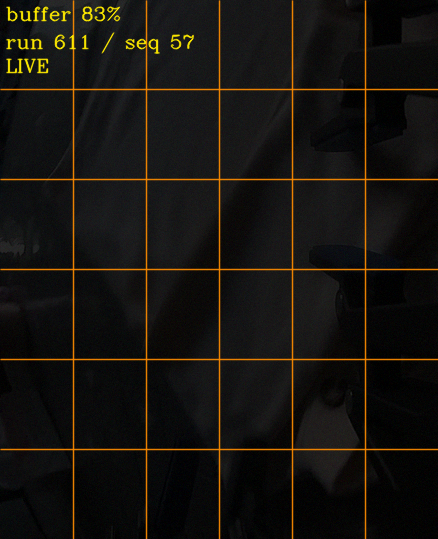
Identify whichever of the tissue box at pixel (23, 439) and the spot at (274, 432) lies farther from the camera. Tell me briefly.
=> My answer is the tissue box at pixel (23, 439).
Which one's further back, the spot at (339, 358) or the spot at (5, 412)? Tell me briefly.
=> That would be the spot at (5, 412).
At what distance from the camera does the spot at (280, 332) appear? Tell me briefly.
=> Somewhere near 19.9 cm.
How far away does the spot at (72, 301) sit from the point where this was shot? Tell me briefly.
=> About 41.3 cm.
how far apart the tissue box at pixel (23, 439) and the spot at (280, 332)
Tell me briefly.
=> Looks like 43.4 cm.
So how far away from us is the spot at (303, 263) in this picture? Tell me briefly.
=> It's about 18.9 cm away.
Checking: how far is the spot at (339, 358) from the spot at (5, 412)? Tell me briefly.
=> They're about 47.9 cm apart.
